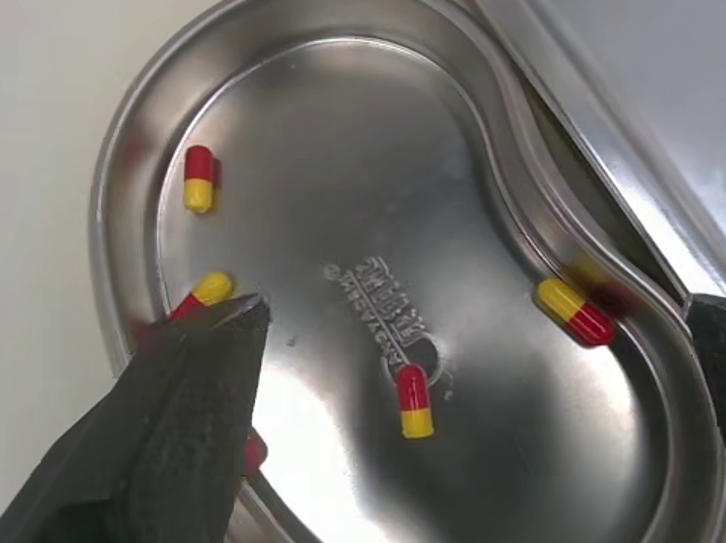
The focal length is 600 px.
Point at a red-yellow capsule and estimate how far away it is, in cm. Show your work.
Location: (415, 401)
Endpoints: (408, 363), (419, 438)
Span in pixels = √((419 − 408)² + (438 − 363)²) = 76 px
Physical span ≈ 1.9 cm
Distance from the camera = focal length × physical span ÷ span in pixels = 600 × 1.9 ÷ 76 = 15.0 cm
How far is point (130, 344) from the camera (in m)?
0.157
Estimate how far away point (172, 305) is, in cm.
17.2
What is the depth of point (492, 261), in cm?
16.8
